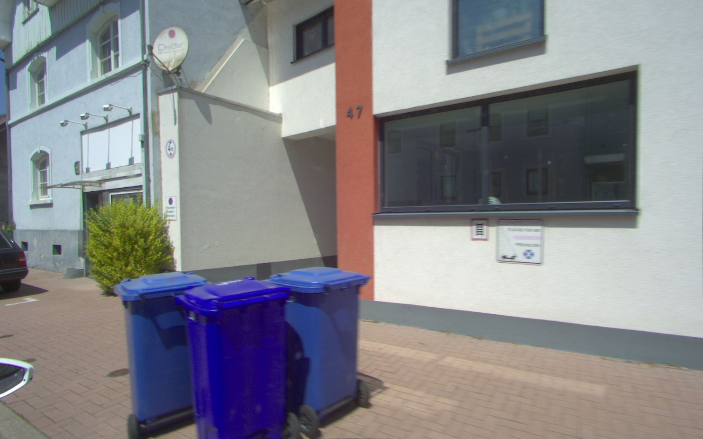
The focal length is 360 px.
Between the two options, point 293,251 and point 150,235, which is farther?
point 293,251

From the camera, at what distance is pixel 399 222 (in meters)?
4.96

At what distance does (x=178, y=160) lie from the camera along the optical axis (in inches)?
307

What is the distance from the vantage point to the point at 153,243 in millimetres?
7554

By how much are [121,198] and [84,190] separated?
2.99m

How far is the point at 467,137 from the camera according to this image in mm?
6469

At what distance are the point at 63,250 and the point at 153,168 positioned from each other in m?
5.23

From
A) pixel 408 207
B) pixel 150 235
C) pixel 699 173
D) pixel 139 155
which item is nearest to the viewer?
pixel 699 173

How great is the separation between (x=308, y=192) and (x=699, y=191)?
878 cm

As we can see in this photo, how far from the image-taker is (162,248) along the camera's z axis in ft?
25.6

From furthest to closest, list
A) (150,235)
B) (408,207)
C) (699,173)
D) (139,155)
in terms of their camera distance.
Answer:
(139,155) → (150,235) → (408,207) → (699,173)

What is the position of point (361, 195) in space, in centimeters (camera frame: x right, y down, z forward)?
(14, -43, 524)

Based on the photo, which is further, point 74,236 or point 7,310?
point 74,236

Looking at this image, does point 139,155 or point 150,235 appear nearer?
point 150,235

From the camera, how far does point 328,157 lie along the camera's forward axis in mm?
11500

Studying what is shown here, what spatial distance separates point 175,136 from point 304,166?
12.2 ft

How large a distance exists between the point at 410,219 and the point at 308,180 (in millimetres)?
6380

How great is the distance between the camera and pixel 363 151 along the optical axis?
5203mm

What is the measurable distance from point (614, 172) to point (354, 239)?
20.1 ft

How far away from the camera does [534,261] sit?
13.3 ft

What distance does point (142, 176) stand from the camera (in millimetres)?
8282

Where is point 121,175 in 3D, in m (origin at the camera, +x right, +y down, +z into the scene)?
(-5.59, -1.20, 8.73)

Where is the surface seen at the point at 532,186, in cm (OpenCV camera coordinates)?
(437, -93, 871)
